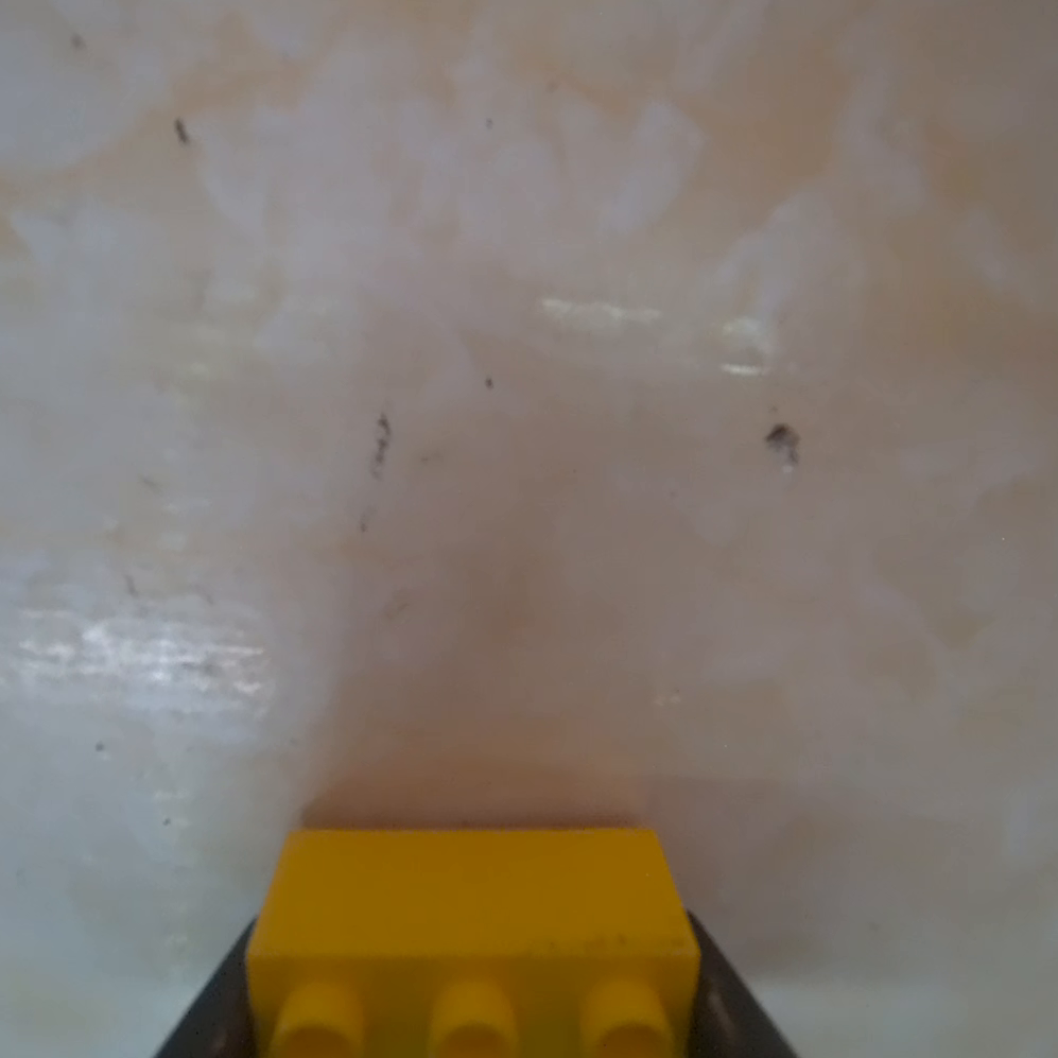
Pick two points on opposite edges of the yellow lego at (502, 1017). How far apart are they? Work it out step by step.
Physical size ≈ 4.7 cm
Endpoints: (253, 1020), (688, 1015)
Size in pixels = √((688 - 253)² + (1020 - 1015)²) = 435 px
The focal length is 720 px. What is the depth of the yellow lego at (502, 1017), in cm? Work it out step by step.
Depth = focal length · physical size / size in pixels = 720 · 4.7 / 435 = 7.8 cm
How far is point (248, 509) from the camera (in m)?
0.083
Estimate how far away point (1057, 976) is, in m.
0.104
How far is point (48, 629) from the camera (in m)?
0.086
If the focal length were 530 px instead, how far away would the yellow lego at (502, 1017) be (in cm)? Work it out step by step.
Depth = focal length · physical size / size in pixels = 530 · 4.7 / 435 = 5.7 cm
